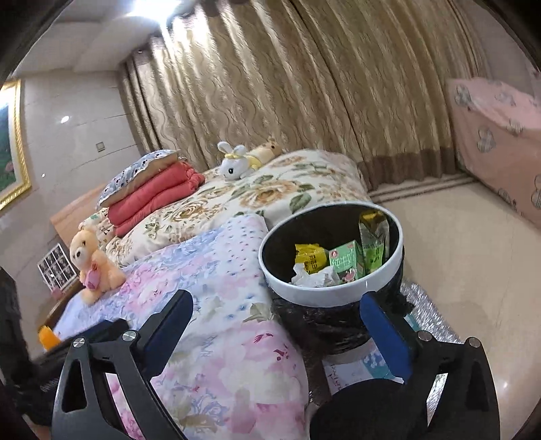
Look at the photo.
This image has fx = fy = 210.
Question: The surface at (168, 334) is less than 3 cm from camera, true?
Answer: No

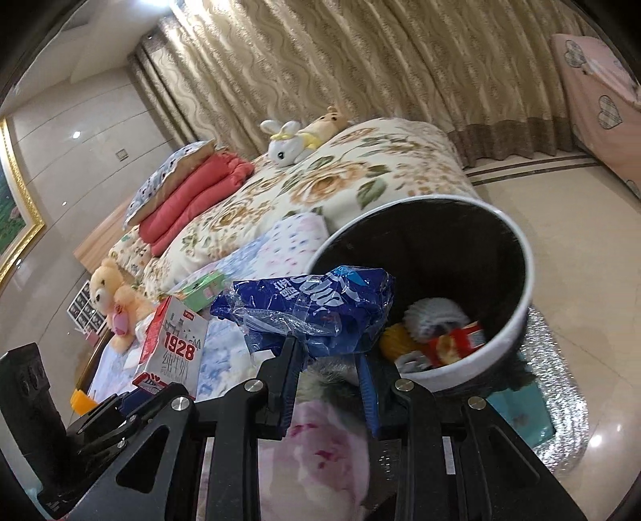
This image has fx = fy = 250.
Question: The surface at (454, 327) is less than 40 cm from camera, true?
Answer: Yes

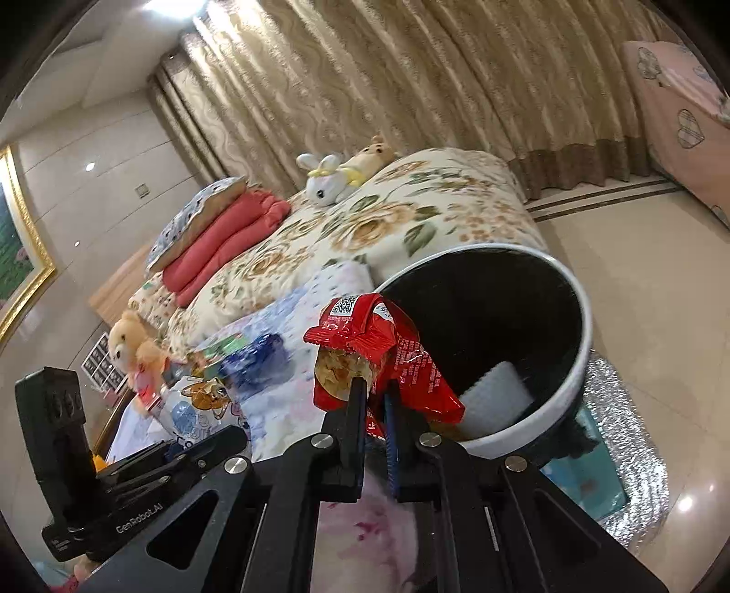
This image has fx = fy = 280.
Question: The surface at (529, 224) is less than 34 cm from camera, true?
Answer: No

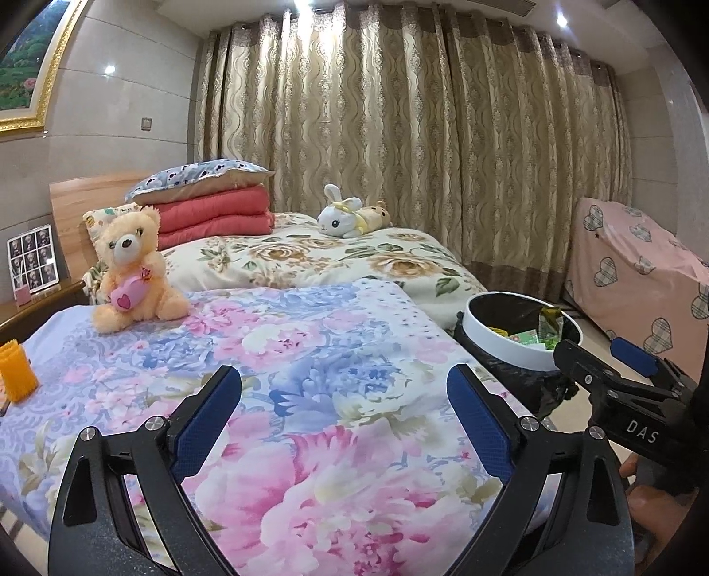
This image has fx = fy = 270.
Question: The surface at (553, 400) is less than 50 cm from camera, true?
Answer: Yes

